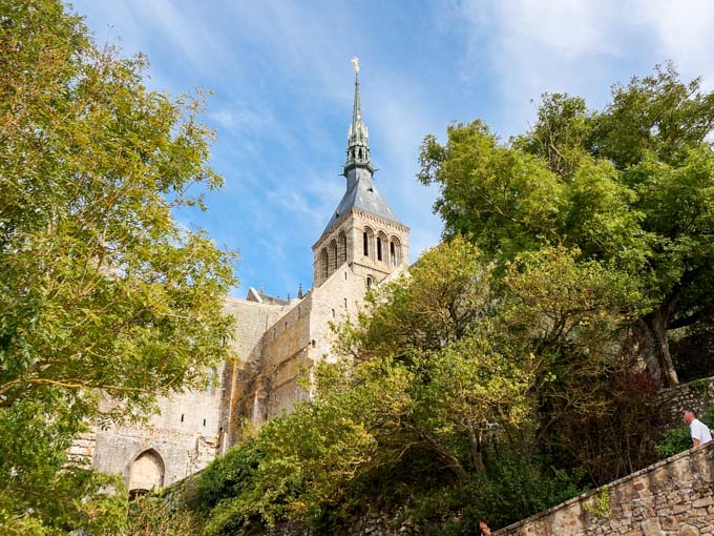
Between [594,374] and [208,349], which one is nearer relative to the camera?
[208,349]

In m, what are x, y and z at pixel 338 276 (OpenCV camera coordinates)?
(-1.09, 0.54, 41.60)

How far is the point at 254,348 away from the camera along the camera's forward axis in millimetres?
46553

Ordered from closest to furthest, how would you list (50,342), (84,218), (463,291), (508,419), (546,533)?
(50,342), (84,218), (546,533), (508,419), (463,291)

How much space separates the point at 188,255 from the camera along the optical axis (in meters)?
8.43

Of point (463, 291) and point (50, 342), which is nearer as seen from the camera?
point (50, 342)

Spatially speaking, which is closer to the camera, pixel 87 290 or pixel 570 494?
pixel 87 290

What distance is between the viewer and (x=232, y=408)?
42.9 meters

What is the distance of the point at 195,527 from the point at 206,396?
66.1 ft

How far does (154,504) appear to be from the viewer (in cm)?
1900

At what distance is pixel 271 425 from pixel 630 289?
8.24 m

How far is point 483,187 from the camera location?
16.7 metres

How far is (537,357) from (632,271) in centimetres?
300

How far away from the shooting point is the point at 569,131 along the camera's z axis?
18.5 meters

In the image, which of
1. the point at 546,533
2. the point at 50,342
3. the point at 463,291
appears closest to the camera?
the point at 50,342

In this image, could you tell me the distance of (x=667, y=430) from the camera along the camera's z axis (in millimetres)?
12203

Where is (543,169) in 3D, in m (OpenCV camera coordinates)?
(4.50, -2.37, 15.92)

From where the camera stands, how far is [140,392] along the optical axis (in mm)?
8017

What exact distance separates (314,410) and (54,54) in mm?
8126

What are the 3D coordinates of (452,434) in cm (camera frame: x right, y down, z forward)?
(183, 318, 1281)

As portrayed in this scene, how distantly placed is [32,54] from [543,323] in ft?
31.2

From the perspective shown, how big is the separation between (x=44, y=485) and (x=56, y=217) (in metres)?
2.97

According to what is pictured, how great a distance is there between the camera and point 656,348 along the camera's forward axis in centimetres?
1495
